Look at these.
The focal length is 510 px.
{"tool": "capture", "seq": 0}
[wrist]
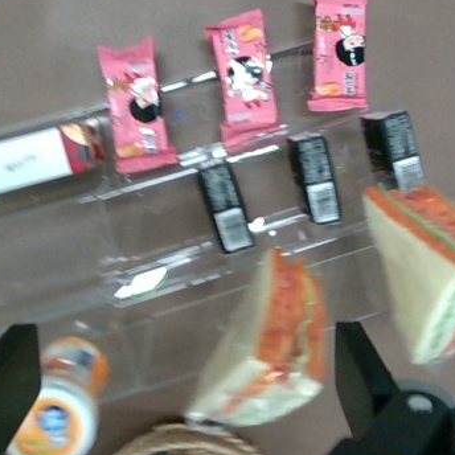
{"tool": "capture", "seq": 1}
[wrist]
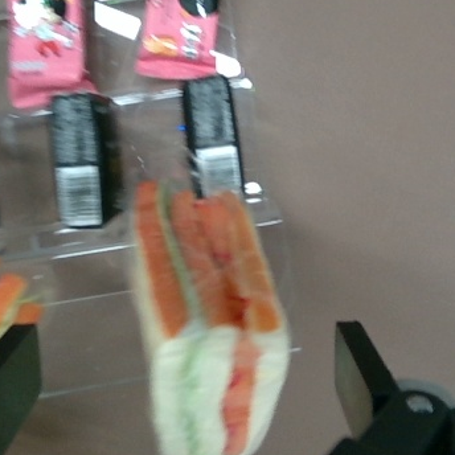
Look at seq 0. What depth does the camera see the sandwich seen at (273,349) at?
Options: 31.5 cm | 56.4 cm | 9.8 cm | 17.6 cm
31.5 cm

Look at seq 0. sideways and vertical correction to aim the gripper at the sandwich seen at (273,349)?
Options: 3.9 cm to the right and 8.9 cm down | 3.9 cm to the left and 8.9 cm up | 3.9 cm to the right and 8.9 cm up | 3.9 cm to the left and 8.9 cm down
3.9 cm to the right and 8.9 cm down

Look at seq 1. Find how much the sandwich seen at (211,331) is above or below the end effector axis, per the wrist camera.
0.5 cm down

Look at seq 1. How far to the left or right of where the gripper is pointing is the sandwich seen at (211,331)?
0.6 cm to the right

